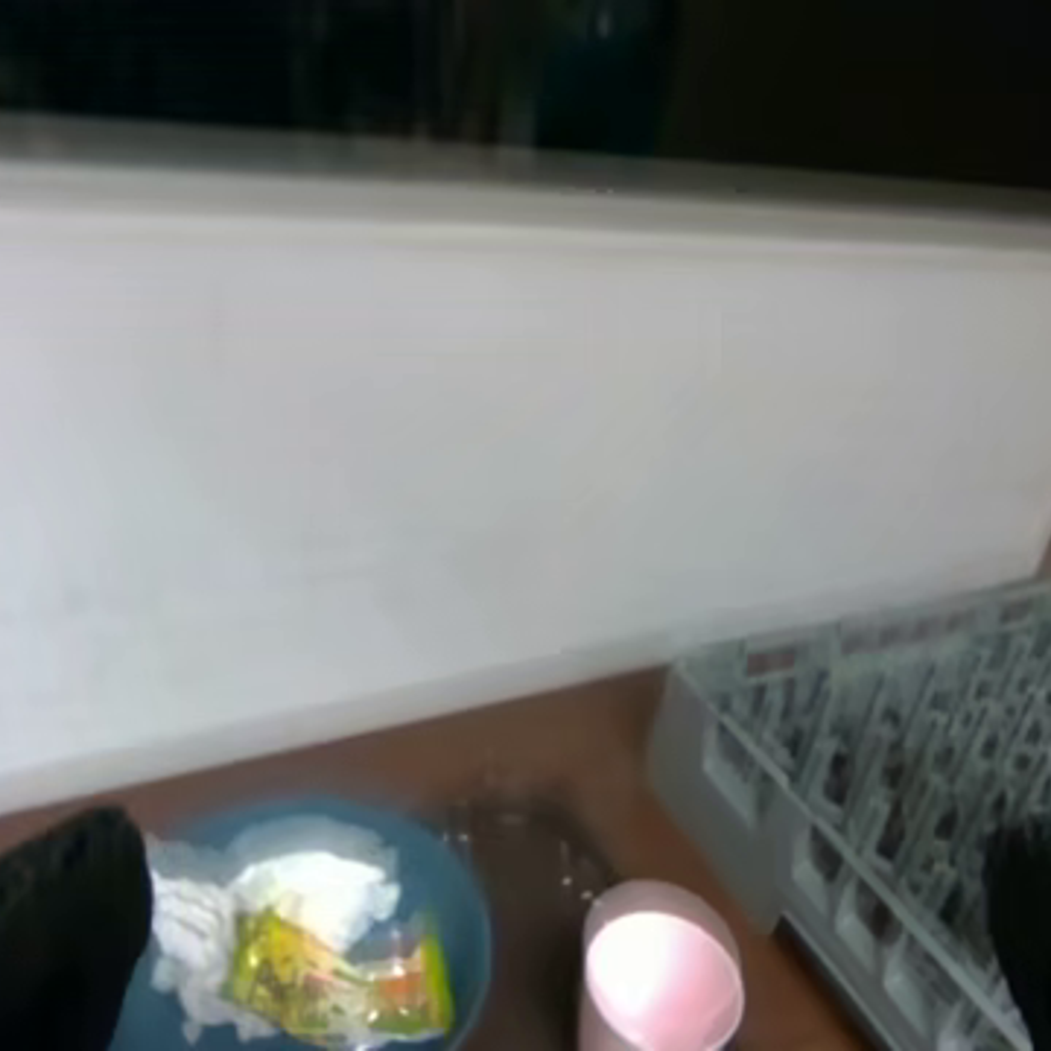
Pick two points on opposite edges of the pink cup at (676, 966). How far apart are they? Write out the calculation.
Physical size ≈ 7.4 cm
Opposite edges: (585, 966), (737, 966)
Size in the image = 737 − 585 = 152 px
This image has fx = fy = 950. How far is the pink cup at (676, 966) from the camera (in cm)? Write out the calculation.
Depth = focal length × physical size / size in the image = 950 × 7.4 / 152 = 46.2 cm
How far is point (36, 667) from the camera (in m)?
0.55
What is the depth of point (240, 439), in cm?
54.2
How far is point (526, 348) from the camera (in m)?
0.61
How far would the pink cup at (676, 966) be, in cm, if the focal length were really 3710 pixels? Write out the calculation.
Depth = focal length × physical size / size in the image = 3710 × 7.4 / 152 = 180.6 cm
